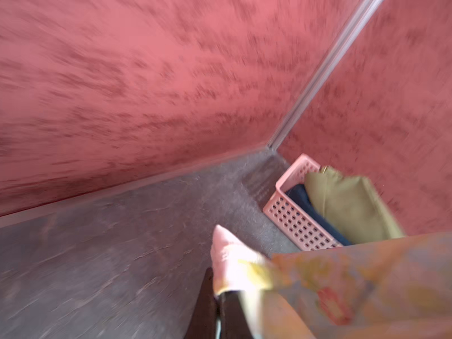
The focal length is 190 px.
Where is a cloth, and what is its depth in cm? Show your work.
Pixel: (344, 198)
Opposite edges: (329, 222), (375, 191)
Size in the image = sqrt((375 - 329)**2 + (222 - 191)**2) = 55 px
Physical size ~ 12.0 cm
Depth = focal length * physical size / size in the image = 190 * 12.0 / 55 = 41.5 cm
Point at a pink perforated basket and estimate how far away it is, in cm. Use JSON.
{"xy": [301, 228], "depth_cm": 42.6}
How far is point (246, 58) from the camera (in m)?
0.372
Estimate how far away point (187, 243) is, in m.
0.348
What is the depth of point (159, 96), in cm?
30.6
